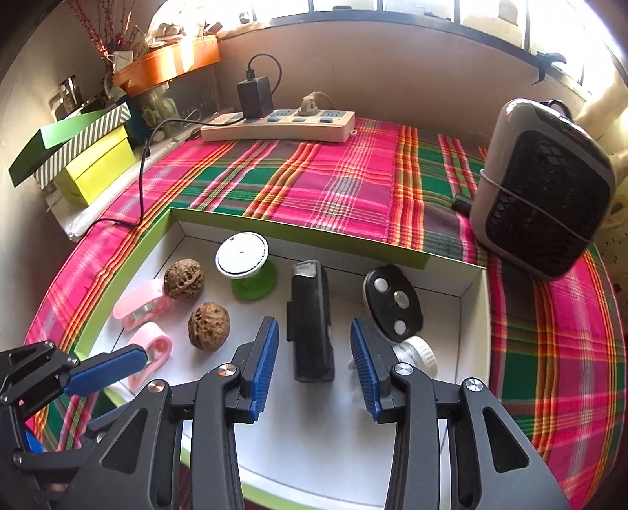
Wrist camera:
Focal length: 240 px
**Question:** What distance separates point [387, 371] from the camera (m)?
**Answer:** 0.077

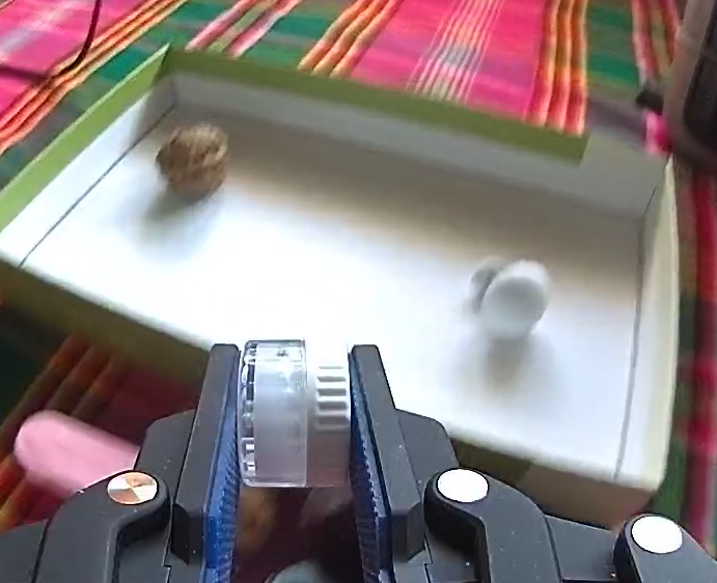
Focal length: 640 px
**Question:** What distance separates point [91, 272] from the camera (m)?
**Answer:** 0.234

